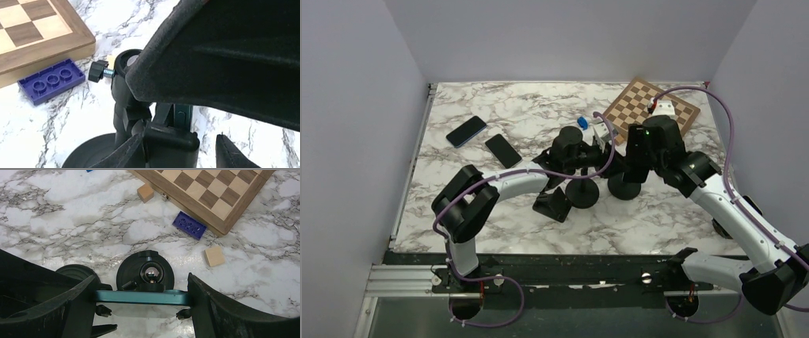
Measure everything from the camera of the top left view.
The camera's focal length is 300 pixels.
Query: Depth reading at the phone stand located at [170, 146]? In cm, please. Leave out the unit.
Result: 13.0
